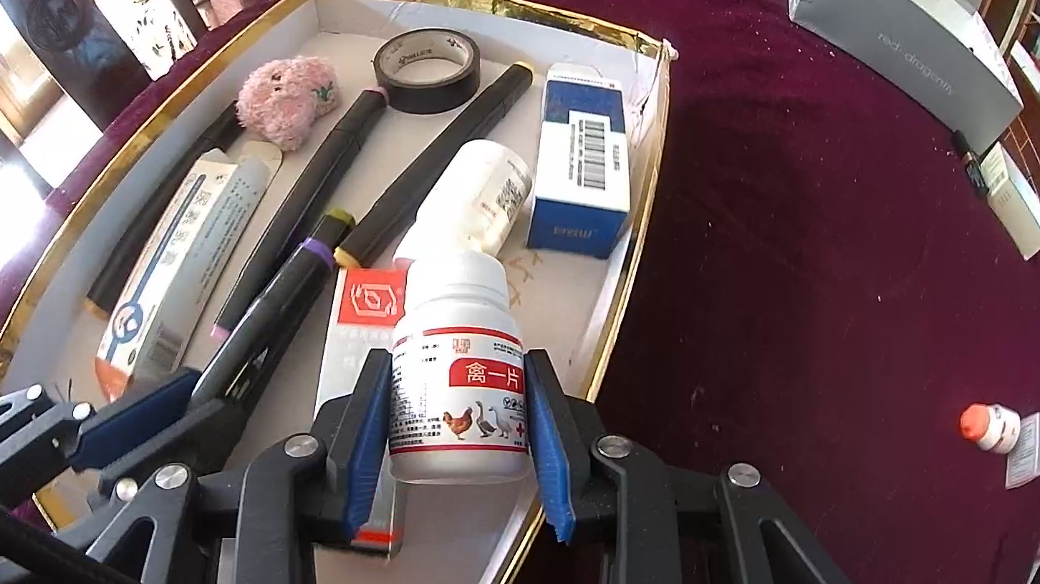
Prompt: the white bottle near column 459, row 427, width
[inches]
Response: Maybe 1.3 in.

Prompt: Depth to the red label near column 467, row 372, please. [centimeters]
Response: The depth is 10.0 cm.

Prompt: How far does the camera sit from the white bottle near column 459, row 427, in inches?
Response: The depth is 3.7 in.

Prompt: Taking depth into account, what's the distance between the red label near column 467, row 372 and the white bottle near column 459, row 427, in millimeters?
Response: Around 13 mm.

